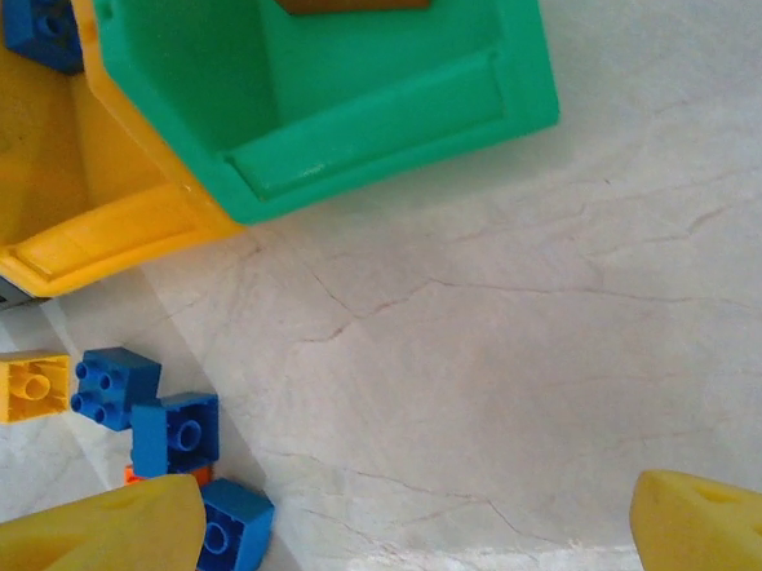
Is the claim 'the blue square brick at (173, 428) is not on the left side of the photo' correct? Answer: no
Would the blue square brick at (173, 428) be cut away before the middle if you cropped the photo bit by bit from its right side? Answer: no
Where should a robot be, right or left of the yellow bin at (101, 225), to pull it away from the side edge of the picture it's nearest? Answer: right
